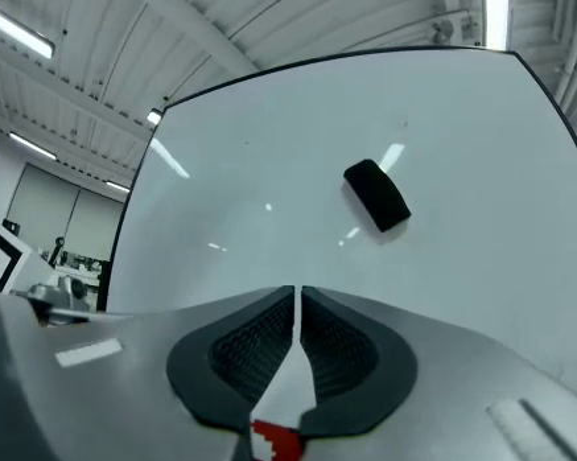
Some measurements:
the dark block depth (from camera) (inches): 10.5
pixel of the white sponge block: No white sponge block in this image.
